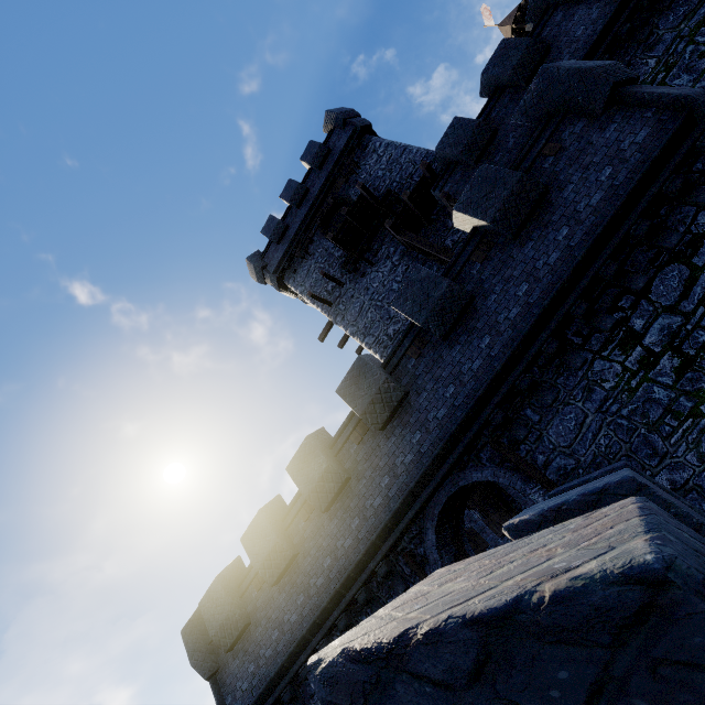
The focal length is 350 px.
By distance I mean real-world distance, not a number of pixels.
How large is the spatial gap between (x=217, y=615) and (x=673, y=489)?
1288cm

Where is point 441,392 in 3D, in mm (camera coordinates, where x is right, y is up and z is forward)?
(2282, -1035, 9070)

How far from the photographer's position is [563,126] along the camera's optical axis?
28.3ft

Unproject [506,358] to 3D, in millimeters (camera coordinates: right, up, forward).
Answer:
(3593, -142, 8242)

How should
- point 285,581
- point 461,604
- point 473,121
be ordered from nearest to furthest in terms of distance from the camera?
point 461,604 → point 285,581 → point 473,121

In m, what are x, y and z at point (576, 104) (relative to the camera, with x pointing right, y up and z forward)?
(5.35, 5.92, 8.41)

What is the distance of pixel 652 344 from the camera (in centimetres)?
715

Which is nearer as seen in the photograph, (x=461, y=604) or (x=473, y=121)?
(x=461, y=604)

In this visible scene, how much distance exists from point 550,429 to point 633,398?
1.68m

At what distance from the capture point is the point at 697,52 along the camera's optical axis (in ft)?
33.1

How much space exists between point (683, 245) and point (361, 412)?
798 centimetres

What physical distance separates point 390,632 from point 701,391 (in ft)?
27.3

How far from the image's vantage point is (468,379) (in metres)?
8.72

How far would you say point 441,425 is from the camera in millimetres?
8891

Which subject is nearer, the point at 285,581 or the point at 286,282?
the point at 285,581

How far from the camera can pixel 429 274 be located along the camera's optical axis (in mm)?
9398

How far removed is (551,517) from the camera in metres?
3.47

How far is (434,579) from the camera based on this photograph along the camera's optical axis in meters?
2.01

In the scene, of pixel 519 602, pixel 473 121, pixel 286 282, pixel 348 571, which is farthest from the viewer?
pixel 286 282

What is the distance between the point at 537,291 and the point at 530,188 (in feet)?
8.17

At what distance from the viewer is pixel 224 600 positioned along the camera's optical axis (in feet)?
37.3

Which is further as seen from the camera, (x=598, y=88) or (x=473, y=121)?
(x=473, y=121)

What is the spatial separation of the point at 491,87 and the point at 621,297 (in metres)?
10.6
